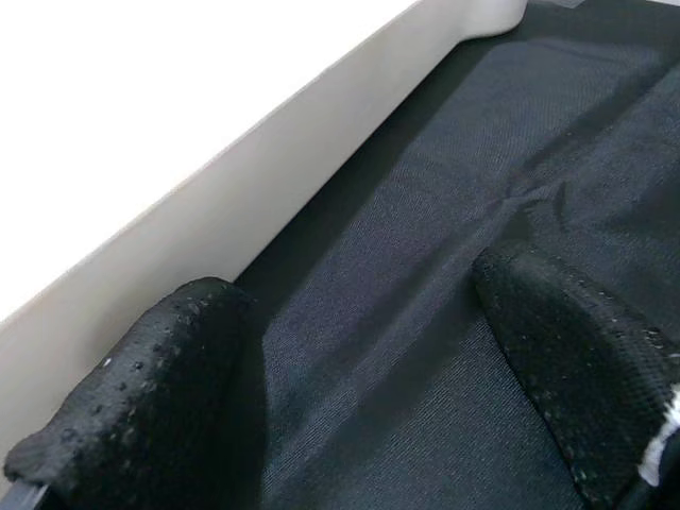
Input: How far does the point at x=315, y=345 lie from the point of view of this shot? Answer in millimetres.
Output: 101 millimetres, roughly.
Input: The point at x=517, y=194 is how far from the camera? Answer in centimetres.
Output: Close to 12.5 centimetres.
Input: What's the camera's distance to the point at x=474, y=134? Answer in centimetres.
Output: Its depth is about 14.5 centimetres.
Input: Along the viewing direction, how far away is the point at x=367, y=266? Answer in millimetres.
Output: Roughly 114 millimetres.
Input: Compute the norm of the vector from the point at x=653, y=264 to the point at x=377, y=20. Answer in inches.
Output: About 3.9 inches apart.
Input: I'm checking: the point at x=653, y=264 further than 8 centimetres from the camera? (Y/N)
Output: Y
